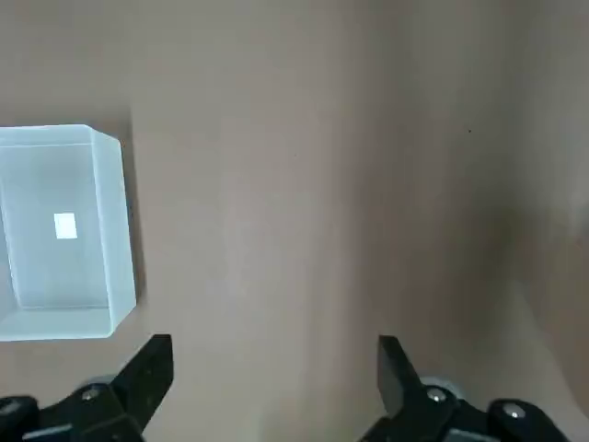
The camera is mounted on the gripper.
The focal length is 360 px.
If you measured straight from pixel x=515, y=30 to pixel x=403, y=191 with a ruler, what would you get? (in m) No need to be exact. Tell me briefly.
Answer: About 0.31 m.
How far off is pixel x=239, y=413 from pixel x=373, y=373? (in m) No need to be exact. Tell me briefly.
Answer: roughly 0.26 m
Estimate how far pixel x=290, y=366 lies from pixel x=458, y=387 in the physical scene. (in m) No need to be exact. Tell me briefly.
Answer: Roughly 0.32 m in a straight line.
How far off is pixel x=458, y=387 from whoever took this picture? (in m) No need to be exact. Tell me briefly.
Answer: 0.66 m, roughly.
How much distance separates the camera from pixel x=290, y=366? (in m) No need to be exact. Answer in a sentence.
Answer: That's 0.66 m.
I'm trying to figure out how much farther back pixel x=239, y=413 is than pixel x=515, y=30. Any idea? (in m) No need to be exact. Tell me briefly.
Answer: 0.10 m, approximately.
